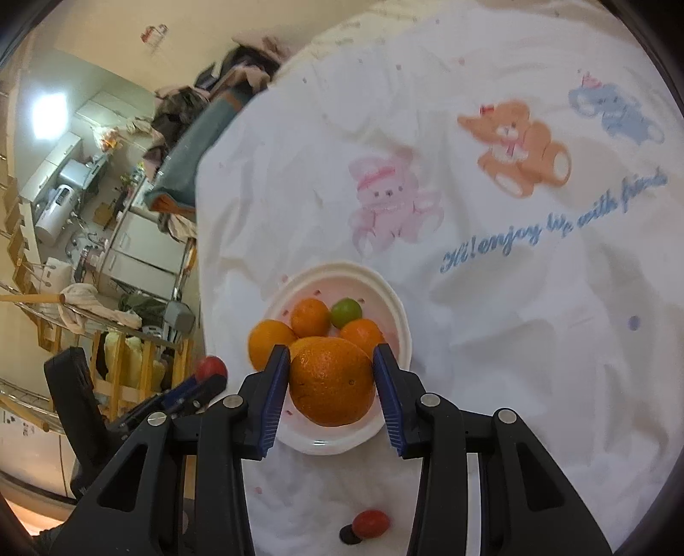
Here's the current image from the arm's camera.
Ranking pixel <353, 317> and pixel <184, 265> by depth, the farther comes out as pixel <184, 265>.
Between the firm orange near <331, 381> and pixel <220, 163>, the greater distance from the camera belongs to pixel <220, 163>.
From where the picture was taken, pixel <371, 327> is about 21.8 cm away.
